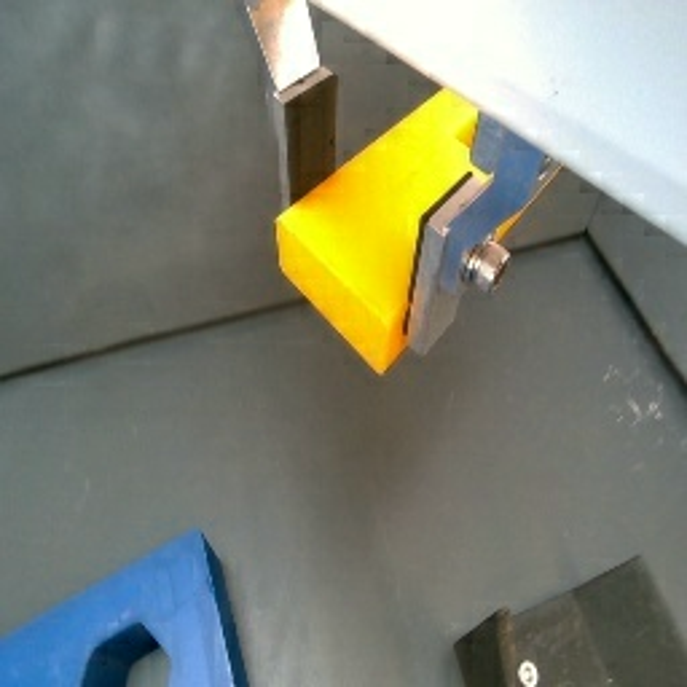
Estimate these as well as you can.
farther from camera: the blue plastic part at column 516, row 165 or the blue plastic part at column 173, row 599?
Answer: Between the blue plastic part at column 516, row 165 and the blue plastic part at column 173, row 599, the greater distance from the camera belongs to the blue plastic part at column 173, row 599.
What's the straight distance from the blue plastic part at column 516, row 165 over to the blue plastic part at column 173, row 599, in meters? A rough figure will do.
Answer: The blue plastic part at column 173, row 599 lies at a distance from the blue plastic part at column 516, row 165 of about 0.21 meters.
